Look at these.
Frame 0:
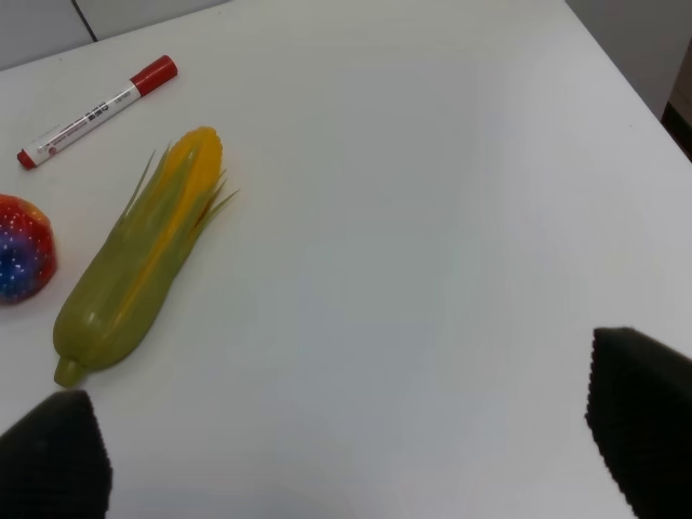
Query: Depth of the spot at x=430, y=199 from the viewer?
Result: 0.488 m
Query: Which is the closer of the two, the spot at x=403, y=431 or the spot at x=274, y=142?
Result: The spot at x=403, y=431
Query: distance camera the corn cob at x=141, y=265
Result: 0.427 m
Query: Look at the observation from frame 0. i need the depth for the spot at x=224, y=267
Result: 0.467 m
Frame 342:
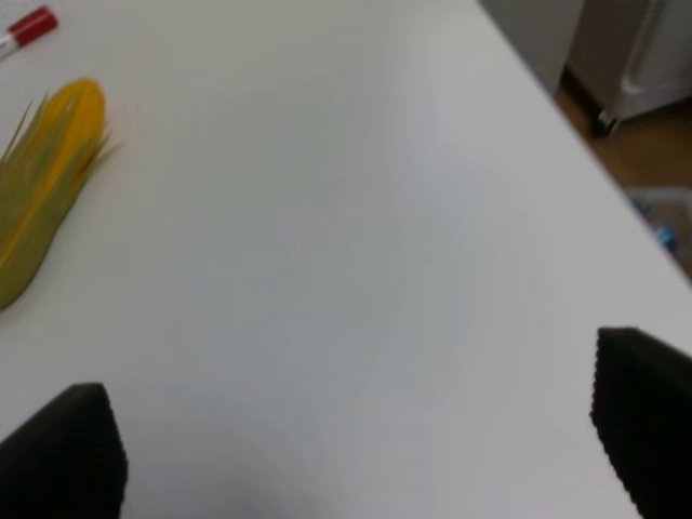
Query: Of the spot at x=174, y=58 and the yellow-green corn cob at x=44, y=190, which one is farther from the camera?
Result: The spot at x=174, y=58
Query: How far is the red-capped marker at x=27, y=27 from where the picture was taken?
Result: 0.547 m
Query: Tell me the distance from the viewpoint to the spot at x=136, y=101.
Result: 0.521 m
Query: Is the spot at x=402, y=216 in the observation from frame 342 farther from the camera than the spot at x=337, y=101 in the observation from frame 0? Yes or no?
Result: No
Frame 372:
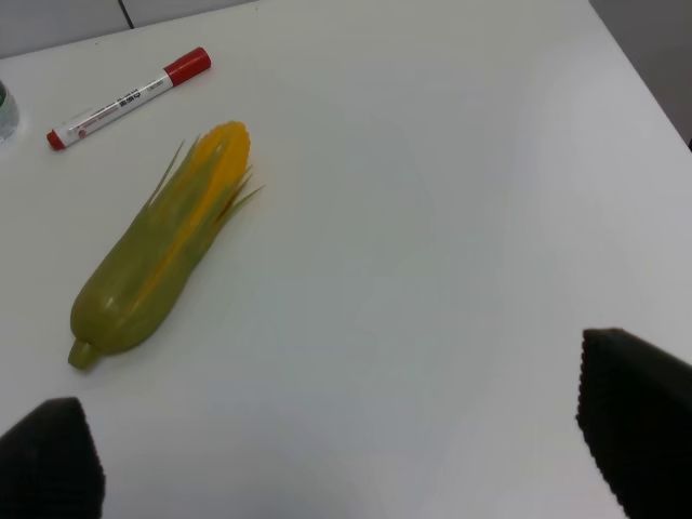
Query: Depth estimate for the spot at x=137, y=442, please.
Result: 0.390 m
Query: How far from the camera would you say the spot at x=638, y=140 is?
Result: 0.521 m
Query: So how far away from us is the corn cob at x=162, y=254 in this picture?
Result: 0.430 m
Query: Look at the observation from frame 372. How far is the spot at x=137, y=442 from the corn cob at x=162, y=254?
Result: 0.118 m
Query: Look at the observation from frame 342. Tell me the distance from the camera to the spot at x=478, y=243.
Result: 0.446 m
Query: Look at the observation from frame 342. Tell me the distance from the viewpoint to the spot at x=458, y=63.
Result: 0.554 m
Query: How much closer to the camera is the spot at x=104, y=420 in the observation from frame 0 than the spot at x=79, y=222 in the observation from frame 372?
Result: 0.094 m
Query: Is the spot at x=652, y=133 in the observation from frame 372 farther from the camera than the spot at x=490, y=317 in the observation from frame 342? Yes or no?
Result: Yes
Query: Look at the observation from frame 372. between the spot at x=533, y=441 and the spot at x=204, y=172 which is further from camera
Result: The spot at x=204, y=172
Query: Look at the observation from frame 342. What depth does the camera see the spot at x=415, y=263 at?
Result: 0.437 m
